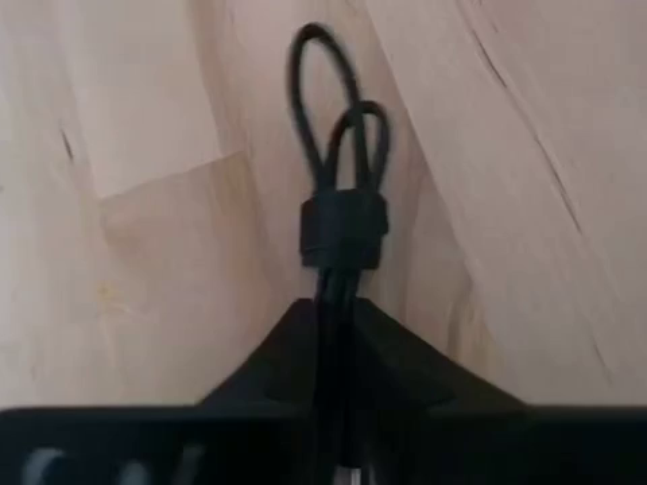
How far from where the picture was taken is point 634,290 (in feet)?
0.325

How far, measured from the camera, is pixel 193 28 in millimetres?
114

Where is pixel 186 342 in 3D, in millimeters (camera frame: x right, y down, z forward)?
(-33, 24, 103)

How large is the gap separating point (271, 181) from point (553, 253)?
6.7 centimetres

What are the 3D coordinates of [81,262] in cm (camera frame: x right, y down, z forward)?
(-6.2, 0.5, 10.8)

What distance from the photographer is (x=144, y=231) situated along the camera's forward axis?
10.8 cm

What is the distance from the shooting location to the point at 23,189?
11.1 cm

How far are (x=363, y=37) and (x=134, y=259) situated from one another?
80 mm

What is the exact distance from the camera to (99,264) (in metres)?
0.107

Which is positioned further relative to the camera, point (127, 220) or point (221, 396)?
point (127, 220)

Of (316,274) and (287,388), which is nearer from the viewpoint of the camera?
(287,388)

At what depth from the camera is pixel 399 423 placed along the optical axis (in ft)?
0.229

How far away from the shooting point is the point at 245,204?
107mm

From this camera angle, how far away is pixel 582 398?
0.097 metres

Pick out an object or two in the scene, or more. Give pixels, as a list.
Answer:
- coiled black USB cable [334, 202]

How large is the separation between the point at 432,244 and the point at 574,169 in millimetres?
37

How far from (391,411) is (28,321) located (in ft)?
0.307
